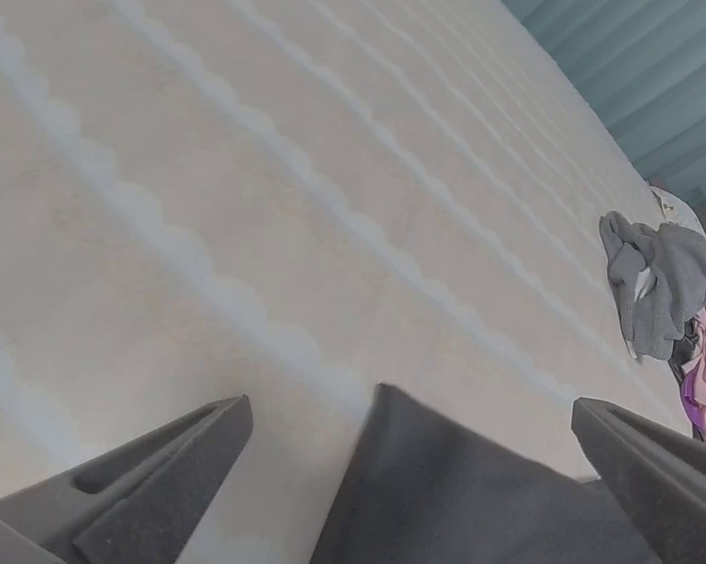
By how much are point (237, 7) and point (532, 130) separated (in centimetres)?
38.8

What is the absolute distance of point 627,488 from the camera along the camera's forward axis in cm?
5.8

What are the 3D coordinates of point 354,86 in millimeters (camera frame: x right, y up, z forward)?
(-3, 139, 228)

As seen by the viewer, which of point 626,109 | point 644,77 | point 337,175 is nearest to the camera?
point 337,175

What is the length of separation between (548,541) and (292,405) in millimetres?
164

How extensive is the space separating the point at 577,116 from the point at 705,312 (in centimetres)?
51.9

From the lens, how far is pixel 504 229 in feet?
0.87

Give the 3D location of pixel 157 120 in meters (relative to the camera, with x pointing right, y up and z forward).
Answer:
(-0.094, 0.072, 0.146)

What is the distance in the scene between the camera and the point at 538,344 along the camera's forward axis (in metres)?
0.23

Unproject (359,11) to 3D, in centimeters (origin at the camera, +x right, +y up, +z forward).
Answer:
(-0.3, 25.5, 27.4)

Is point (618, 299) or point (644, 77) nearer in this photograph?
point (618, 299)

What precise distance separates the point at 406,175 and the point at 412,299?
3.44 inches

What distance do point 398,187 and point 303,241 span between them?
81mm

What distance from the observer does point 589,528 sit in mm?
171

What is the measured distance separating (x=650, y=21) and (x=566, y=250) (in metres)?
1.30

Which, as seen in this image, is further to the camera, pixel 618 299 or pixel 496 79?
pixel 496 79

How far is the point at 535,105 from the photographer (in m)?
0.47

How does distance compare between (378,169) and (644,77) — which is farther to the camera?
(644,77)

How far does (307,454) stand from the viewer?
0.13 meters

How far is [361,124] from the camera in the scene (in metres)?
0.22

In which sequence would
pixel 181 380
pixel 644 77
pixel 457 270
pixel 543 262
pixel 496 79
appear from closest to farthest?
pixel 181 380
pixel 457 270
pixel 543 262
pixel 496 79
pixel 644 77

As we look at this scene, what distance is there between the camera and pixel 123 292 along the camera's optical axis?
0.395ft

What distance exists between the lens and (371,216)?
194mm
